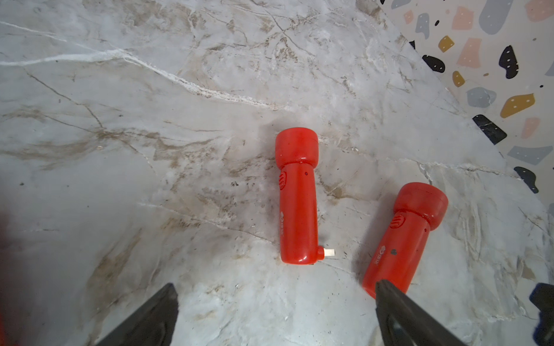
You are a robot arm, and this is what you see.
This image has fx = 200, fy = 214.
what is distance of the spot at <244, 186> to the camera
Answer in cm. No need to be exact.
21cm
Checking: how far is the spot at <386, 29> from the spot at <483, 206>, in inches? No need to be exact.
12in
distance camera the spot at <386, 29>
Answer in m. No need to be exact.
0.35m
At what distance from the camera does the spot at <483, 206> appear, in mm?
268mm
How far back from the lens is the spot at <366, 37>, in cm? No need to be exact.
33cm
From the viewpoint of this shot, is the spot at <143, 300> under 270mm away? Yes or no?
yes
